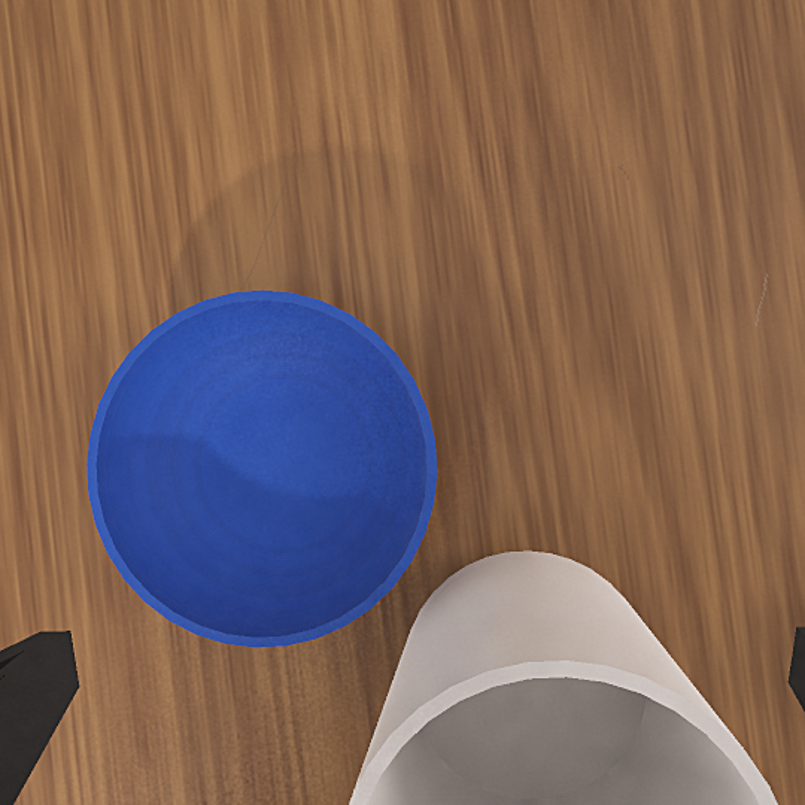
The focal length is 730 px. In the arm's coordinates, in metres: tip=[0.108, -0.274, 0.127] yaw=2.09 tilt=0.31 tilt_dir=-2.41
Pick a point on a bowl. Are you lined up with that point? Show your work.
Bowl: at (261, 468)
Where the gripper would land: (462, 523)
Error right in the picture ≈ -0.067 m
Error up in the picture ≈ 0.019 m
Picture right, in the arm's axes = (cos(yaw), sin(yaw)) = (cos(2.09), sin(2.09)) = (-0.496, 0.868)
Picture up, in the arm's axes = (-sin(yaw), cos(yaw)) = (-0.868, -0.496)
Move = error right × picture right + error up × picture up = -0.067 × (-0.496, 0.868) + 0.019 × (-0.868, -0.496) = (0.017, -0.068) m
New position = tip + move = (0.108, -0.274) + (0.017, -0.068) = (0.125, -0.342) m
Length of the move = √(0.017² + (-0.068)²) = 0.070 m
Lined up (within 0.02 m)? 0.070 ≥ 0.02, so no
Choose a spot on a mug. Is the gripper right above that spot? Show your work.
Mug: at (546, 719)
Where the gripper would land: (462, 523)
Error right in the picture ≈ 0.027 m
Error up in the picture ≈ -0.064 m
Picture right, in the arm's axes = (cos(yaw), sin(yaw)) = (cos(2.09), sin(2.09)) = (-0.496, 0.868)
Picture up, in the arm's axes = (-sin(yaw), cos(yaw)) = (-0.868, -0.496)
Move = error right × picture right + error up × picture up = 0.027 × (-0.496, 0.868) + (-0.064) × (-0.868, -0.496) = (0.042, 0.055) m
New position = tip + move = (0.108, -0.274) + (0.042, 0.055) = (0.150, -0.219) m
Length of the move = √(0.042² + 0.055²) = 0.069 m
Lined up (within 0.02 m)? 0.069 ≥ 0.02, so no
